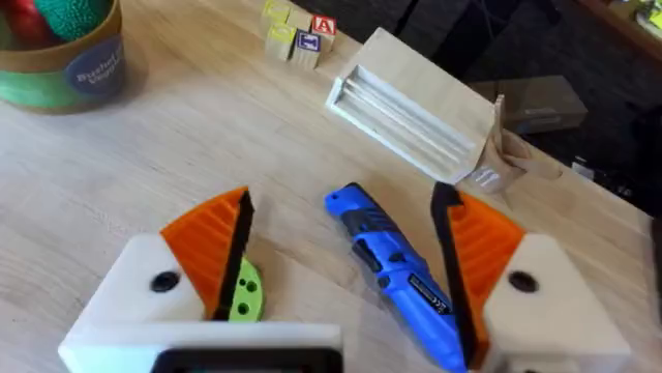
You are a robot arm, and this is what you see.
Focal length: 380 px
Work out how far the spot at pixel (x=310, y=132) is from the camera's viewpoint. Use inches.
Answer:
approximately 17.5 inches
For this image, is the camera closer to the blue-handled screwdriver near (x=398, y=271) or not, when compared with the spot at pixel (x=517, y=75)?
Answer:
yes
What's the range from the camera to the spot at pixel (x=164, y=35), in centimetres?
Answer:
approximately 44.8 centimetres
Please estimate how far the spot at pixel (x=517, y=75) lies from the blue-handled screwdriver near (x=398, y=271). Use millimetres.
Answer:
approximately 2130 millimetres
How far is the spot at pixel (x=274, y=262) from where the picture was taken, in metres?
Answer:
approximately 0.363 metres
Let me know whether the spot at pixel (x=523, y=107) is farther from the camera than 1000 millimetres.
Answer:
yes
